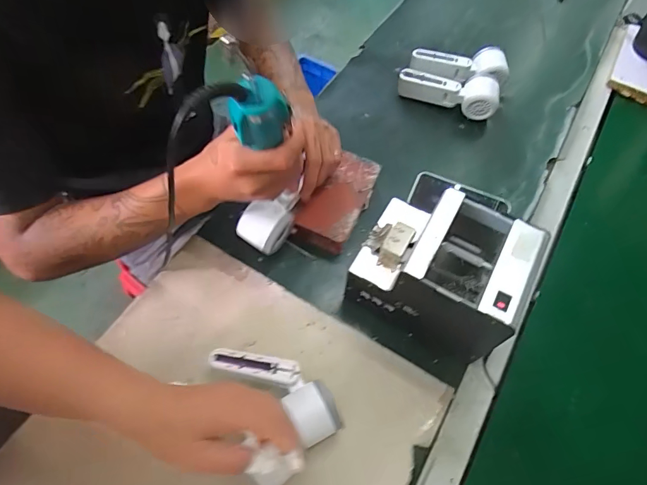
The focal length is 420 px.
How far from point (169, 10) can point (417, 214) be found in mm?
415

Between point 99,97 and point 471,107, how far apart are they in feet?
1.78

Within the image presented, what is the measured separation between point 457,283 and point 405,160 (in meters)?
0.25

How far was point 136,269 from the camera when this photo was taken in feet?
2.57

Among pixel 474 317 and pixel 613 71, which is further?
pixel 613 71

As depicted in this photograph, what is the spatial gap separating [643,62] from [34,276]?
1.06 m

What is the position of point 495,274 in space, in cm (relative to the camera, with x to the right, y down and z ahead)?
(17.5, 3.2, 42.4)

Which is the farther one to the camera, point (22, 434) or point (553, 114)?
point (553, 114)

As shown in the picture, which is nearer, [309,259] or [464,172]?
[309,259]

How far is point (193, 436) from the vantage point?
1.020 ft

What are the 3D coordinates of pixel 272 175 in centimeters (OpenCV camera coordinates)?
(-4.9, -6.5, 40.7)

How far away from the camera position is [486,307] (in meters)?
0.40

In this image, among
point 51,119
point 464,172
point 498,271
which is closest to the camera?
point 498,271

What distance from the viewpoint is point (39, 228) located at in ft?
1.53

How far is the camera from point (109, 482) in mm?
459

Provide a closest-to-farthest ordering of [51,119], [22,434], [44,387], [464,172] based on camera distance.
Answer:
1. [44,387]
2. [22,434]
3. [51,119]
4. [464,172]

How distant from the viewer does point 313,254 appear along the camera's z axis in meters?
0.59

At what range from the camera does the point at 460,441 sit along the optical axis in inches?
18.92

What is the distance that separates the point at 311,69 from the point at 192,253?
0.88 meters

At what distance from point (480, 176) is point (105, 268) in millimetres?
969

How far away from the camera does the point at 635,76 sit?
78.0cm

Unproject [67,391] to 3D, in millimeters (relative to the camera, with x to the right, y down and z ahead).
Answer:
(-196, 115, 327)

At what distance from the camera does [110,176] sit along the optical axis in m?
0.65
